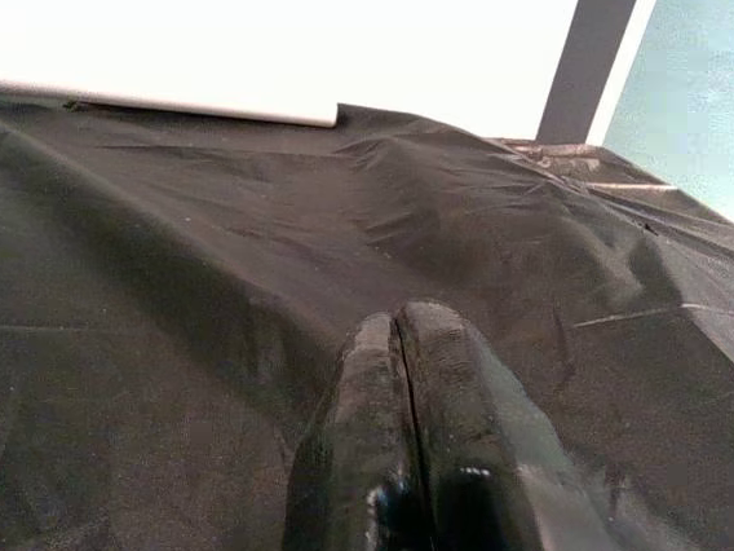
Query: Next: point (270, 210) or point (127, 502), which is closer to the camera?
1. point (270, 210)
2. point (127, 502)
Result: 2
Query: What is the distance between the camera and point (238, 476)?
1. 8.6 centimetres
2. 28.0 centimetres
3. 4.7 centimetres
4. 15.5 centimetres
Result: 4
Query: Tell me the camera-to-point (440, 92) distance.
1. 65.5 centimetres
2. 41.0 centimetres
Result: 1
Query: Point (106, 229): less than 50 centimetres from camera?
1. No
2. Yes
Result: 2
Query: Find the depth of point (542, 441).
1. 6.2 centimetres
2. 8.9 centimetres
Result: 1
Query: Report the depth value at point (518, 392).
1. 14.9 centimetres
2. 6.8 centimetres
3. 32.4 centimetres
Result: 2
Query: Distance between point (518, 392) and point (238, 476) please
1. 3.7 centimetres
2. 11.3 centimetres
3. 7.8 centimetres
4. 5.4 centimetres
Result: 2
